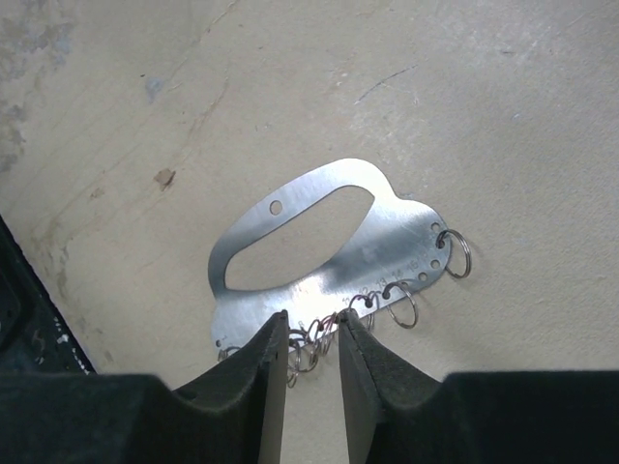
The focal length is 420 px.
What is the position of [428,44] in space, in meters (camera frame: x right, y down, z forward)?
(0.058, -0.091, 0.202)

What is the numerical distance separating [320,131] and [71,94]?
0.708ft

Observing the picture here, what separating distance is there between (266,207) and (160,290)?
9.6 centimetres

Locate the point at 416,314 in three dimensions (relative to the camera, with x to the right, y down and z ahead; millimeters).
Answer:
(51, 40, 200)

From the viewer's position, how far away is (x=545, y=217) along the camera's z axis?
0.177m

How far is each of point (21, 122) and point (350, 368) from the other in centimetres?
37.4

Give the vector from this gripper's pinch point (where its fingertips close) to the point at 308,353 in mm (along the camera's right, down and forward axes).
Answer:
(-2, 37, 77)

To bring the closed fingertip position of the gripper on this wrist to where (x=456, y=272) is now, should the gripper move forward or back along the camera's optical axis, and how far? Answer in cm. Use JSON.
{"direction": "forward", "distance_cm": 4.5}

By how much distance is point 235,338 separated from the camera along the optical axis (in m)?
0.247

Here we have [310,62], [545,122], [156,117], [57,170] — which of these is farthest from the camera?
[57,170]

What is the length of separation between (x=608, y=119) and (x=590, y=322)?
8.4 centimetres

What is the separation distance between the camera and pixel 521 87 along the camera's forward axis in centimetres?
18.3

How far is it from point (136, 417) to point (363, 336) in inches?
3.40

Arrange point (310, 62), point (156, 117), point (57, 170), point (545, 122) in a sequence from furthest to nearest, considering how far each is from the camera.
point (57, 170)
point (156, 117)
point (310, 62)
point (545, 122)

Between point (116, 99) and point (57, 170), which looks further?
point (57, 170)

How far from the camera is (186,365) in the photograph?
263 mm

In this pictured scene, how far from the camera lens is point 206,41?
26.5 centimetres

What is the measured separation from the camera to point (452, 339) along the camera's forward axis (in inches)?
7.58

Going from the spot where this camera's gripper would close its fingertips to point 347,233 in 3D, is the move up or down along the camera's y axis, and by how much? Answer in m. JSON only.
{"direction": "up", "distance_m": 0.027}

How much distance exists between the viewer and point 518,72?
184mm

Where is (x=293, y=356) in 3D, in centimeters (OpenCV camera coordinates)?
(-0.9, 6.8, 22.9)

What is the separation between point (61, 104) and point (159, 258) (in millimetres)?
156

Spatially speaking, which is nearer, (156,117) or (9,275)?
(156,117)

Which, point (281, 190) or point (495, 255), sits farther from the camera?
point (281, 190)

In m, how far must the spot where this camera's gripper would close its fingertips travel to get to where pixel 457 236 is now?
0.085

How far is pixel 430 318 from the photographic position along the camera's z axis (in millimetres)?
197

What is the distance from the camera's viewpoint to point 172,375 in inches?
10.56
